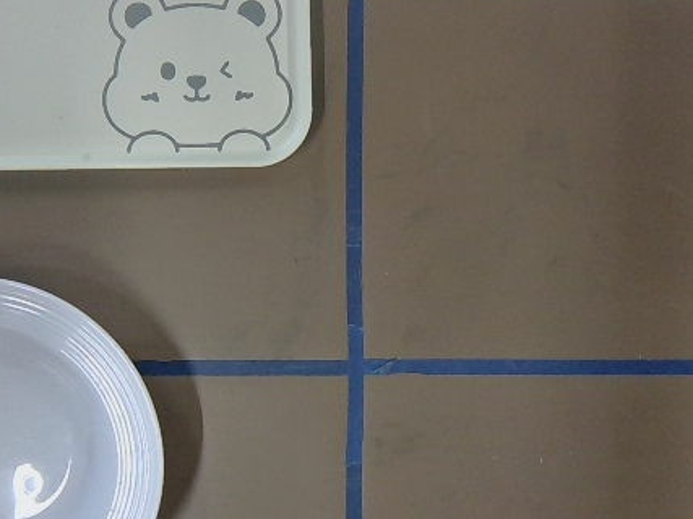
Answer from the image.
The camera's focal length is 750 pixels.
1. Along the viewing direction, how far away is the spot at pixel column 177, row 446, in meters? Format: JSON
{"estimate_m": 0.479}
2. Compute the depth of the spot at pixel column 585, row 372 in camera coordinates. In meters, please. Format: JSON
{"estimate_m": 0.473}
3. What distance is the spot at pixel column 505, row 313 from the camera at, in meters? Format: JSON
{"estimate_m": 0.472}
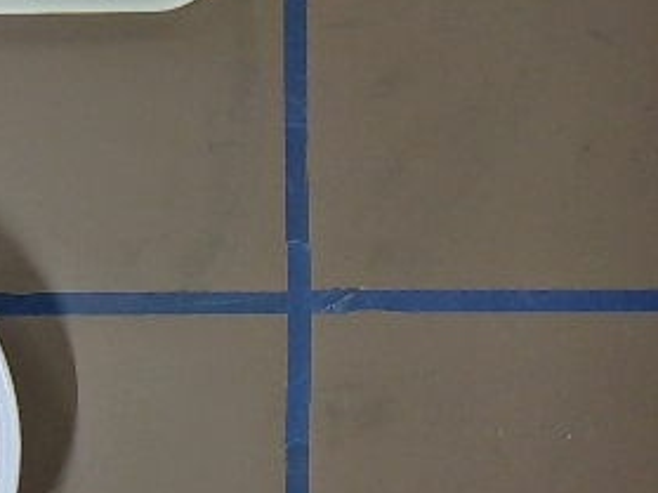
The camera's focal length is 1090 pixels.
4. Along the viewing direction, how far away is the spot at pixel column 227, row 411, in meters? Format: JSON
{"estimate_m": 0.485}
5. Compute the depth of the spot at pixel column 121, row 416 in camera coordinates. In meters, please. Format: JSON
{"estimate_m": 0.484}
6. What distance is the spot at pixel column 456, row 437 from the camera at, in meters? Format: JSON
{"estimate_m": 0.489}
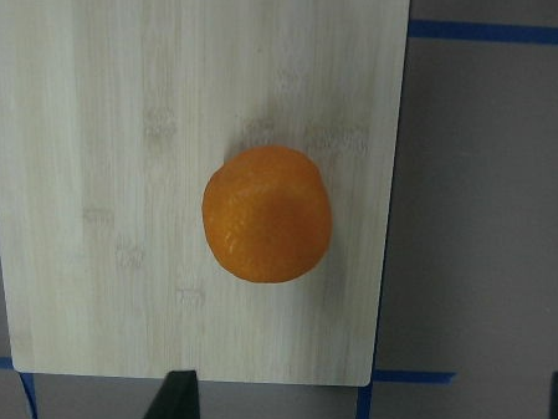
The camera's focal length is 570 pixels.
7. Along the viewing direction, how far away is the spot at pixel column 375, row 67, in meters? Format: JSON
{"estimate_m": 0.330}
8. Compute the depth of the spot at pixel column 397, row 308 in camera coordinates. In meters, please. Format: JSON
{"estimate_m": 0.393}
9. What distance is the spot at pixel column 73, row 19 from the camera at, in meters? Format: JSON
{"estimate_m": 0.328}
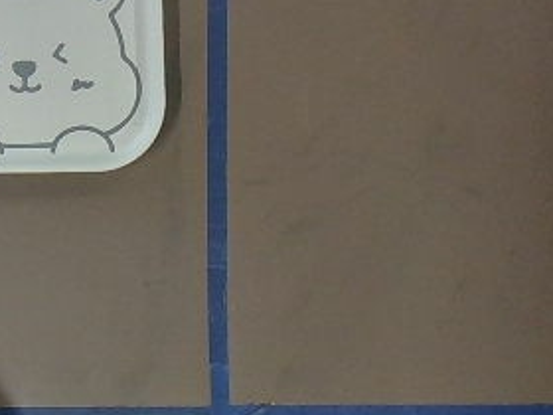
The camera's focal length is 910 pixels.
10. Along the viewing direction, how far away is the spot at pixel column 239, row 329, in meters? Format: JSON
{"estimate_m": 0.469}
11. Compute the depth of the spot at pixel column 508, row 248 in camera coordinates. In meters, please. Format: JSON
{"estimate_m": 0.479}
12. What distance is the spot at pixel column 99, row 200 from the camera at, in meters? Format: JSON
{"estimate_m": 0.467}
